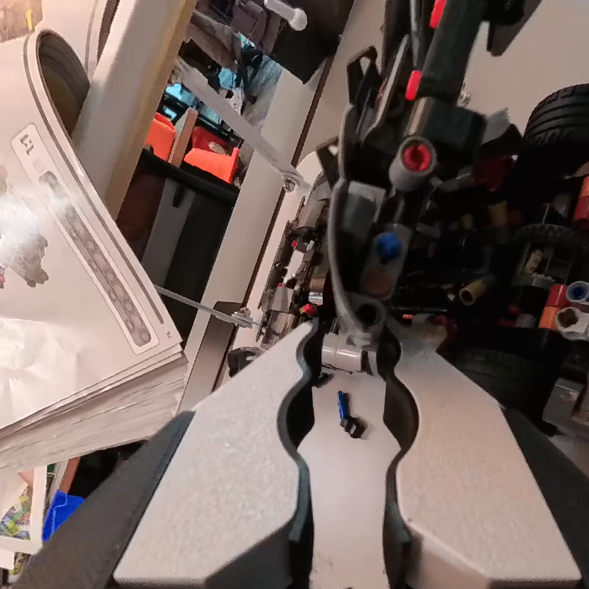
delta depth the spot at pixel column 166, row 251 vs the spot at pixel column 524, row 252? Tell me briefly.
47.2 inches, approximately.

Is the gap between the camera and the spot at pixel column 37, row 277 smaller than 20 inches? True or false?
true

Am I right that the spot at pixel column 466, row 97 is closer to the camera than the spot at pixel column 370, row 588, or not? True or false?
false

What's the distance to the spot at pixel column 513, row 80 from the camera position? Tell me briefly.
About 10.2 inches.

